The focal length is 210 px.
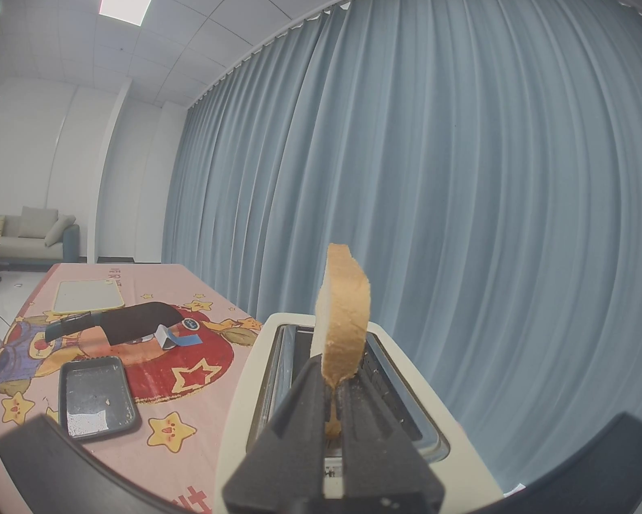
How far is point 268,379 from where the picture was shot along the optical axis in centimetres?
12.3

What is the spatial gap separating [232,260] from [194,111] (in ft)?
9.62

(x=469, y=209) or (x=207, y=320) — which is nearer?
(x=207, y=320)

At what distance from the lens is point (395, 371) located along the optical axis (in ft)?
0.48

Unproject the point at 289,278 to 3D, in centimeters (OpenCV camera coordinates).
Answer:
(-17.3, 11.7, 115.1)

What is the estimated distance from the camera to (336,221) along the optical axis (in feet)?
3.16

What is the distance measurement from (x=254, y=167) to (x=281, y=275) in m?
0.81

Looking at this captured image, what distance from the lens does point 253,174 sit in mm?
1410

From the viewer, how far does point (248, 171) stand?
1448 millimetres

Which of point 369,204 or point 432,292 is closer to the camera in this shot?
point 432,292

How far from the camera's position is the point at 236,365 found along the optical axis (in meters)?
0.34

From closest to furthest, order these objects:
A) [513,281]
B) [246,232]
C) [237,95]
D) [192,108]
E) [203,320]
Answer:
[203,320] → [513,281] → [246,232] → [237,95] → [192,108]

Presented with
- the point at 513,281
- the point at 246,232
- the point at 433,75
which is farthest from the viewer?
the point at 246,232

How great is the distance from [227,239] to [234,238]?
14.1 cm

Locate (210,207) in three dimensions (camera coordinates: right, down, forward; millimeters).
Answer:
(-1071, -470, 1879)

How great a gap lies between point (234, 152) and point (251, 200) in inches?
24.88

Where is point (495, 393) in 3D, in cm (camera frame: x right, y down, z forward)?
(63.8, 51.6, 54.4)

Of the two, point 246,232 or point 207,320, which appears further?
point 246,232

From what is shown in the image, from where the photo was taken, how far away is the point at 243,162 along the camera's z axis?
1523mm

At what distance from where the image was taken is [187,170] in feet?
8.18

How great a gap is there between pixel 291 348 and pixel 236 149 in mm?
1892

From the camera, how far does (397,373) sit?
144 mm

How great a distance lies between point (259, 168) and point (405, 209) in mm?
1037
